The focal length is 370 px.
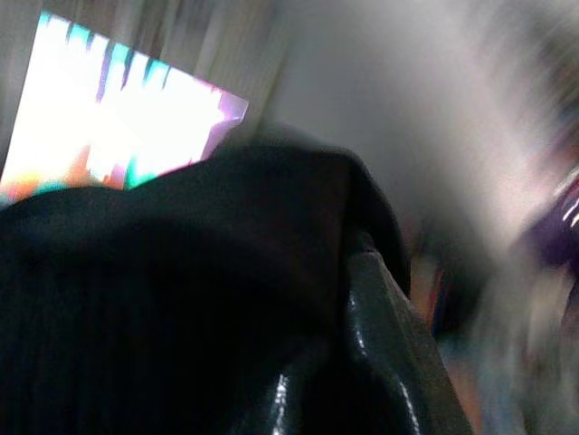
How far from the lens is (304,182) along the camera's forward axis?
0.076 meters

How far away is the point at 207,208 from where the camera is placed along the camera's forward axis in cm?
6.7

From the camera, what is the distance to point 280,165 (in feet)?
0.252

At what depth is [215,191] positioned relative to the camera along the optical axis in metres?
0.069

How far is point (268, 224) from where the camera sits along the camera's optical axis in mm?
66

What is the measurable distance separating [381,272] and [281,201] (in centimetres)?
2.2

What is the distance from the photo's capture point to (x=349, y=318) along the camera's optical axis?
0.060m

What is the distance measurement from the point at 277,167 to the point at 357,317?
34mm

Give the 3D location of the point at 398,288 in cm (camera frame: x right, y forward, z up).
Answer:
(2.0, 6.7, -1.3)

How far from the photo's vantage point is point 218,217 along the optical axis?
0.216ft

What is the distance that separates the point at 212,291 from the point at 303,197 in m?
0.025

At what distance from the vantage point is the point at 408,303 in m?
0.066

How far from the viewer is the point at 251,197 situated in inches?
2.71

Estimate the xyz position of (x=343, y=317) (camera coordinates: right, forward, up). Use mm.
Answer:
(9, 61, -17)

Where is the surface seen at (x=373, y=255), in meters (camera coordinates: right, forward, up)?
(0.016, 0.069, -0.007)
